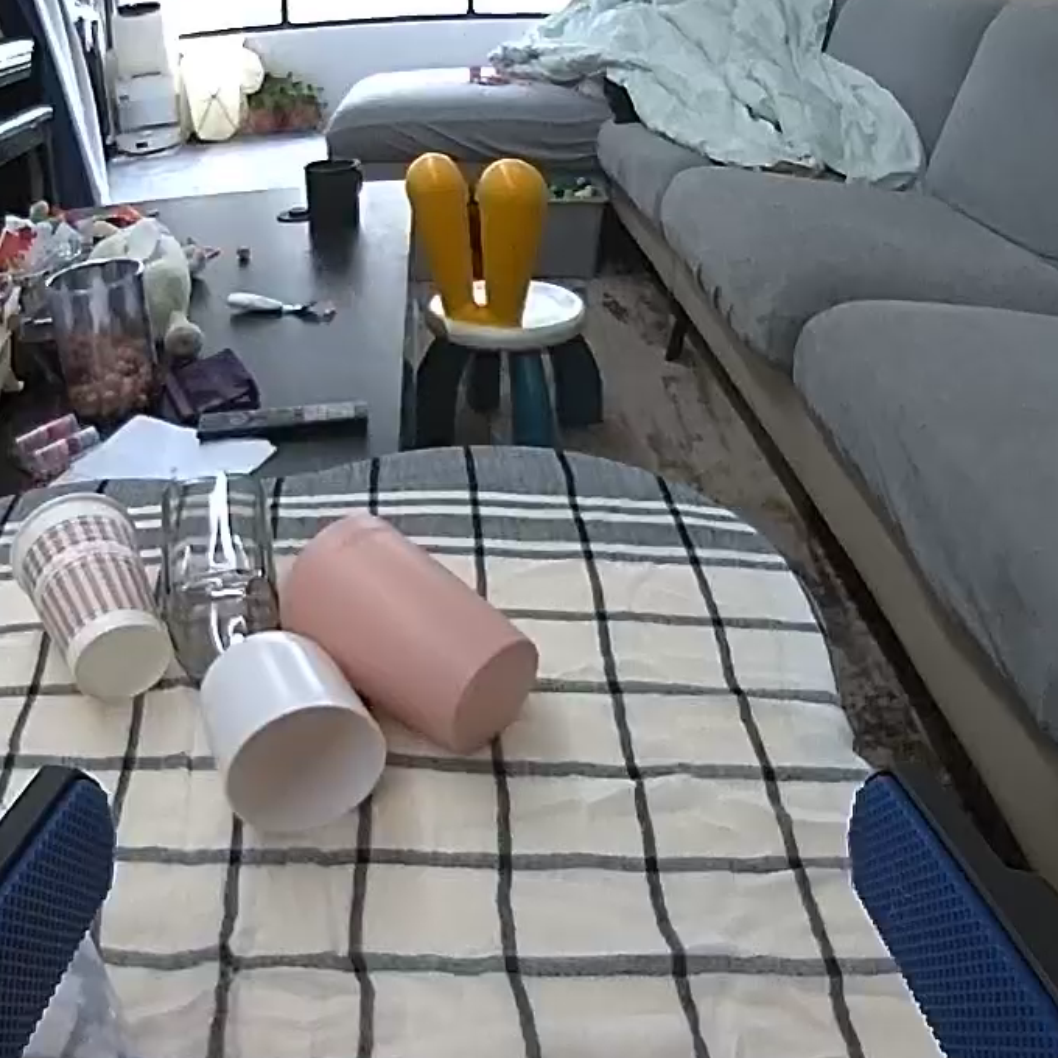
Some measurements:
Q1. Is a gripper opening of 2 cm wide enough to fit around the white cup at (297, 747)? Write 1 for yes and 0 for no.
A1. 0

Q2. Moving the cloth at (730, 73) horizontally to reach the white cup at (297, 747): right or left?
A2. left

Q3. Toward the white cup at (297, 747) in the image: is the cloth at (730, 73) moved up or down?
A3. down

